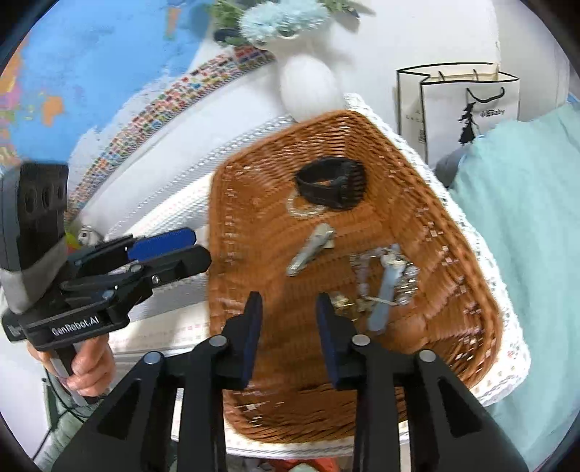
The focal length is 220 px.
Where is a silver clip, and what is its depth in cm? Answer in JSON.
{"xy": [321, 238], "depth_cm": 19.4}
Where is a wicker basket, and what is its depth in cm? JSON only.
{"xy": [289, 402], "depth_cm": 13.8}
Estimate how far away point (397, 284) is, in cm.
15.7
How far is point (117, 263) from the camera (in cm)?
14.4
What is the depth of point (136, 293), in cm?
9.9
